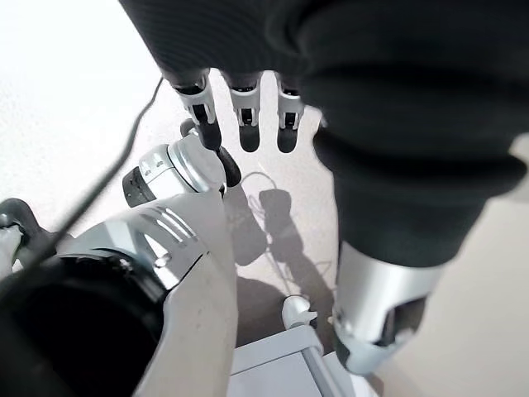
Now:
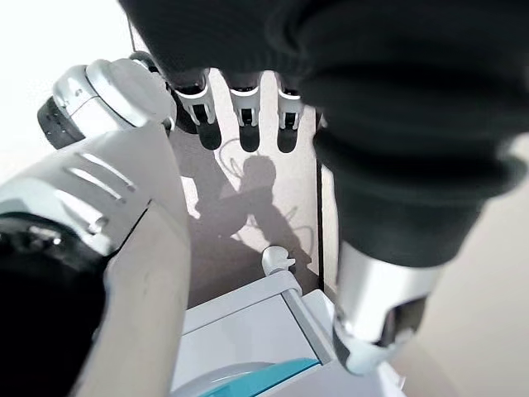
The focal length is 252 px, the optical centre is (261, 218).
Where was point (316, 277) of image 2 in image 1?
hidden
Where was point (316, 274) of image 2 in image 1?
hidden
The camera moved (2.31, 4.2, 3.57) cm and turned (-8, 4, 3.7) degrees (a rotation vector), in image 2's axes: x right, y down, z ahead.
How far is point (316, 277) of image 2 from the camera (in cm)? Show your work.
Same point in image 1: hidden, so can't triangulate
Depth ≈ 93.3 cm
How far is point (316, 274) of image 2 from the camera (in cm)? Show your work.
Same point in image 1: hidden, so can't triangulate
Depth ≈ 92.7 cm
